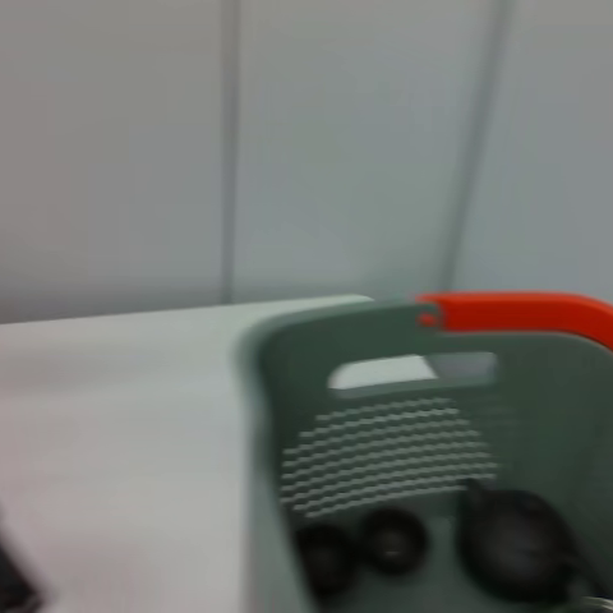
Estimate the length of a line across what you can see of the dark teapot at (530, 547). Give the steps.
Actual span ≈ 7.7 cm
Opposite edges: (459, 533), (575, 557)
Span in the image = √((575 - 459)² + (557 - 533)²) = 118 px
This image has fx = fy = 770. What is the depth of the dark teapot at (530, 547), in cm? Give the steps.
Distance from the camera = focal length × actual span / span in the image = 770 × 7.7 / 118 = 50.2 cm
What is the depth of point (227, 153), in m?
0.66
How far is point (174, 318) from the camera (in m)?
0.70
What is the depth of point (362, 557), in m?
0.51
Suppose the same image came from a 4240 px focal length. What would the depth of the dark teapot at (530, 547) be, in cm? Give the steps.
Distance from the camera = focal length × actual span / span in the image = 4240 × 7.7 / 118 = 276.7 cm
